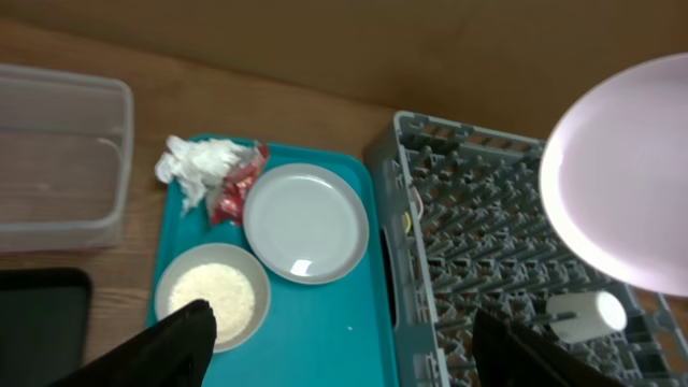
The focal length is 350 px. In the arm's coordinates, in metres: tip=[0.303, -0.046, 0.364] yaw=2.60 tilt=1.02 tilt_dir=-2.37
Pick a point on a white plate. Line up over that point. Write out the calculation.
White plate: at (304, 211)
Spot straight below the gripper: (215, 372)
Gap right in the picture ≈ 0.089 m
Gap up in the picture ≈ 0.219 m
Picture right, in the arm's axes = (cos(yaw), sin(yaw)) = (cos(2.60), sin(2.60)) = (-0.857, 0.516)
Picture up, in the arm's axes = (-sin(yaw), cos(yaw)) = (-0.516, -0.857)
Move = gap right · picture right + gap up · picture up = 0.089 · (-0.857, 0.516) + 0.219 · (-0.516, -0.857) = (-0.189, -0.142) m
Target = tip + move = (0.303, -0.046) + (-0.189, -0.142) = (0.114, -0.188) m
Distance to move = √((-0.189)² + (-0.142)²) = 0.236 m
Lined up before moving (within 0.02 m)? 0.236 ≥ 0.02, so no
